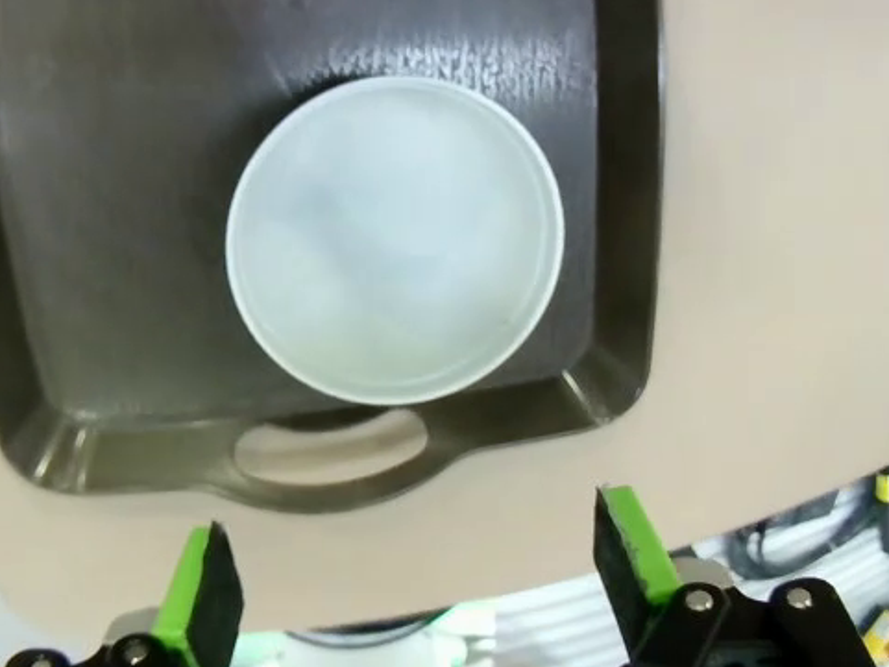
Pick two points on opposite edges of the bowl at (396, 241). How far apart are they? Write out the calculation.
Actual size ≈ 13.8 cm
Opposite edges: (394, 76), (394, 405)
Apparent size = 405 - 76 = 329 px
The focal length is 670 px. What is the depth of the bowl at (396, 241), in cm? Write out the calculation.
Depth = focal length × actual size / apparent size = 670 × 13.8 / 329 = 28.1 cm
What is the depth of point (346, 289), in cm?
28.3
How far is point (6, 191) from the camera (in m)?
0.238
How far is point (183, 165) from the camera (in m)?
0.257
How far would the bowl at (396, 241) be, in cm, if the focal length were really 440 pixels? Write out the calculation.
Depth = focal length × actual size / apparent size = 440 × 13.8 / 329 = 18.5 cm
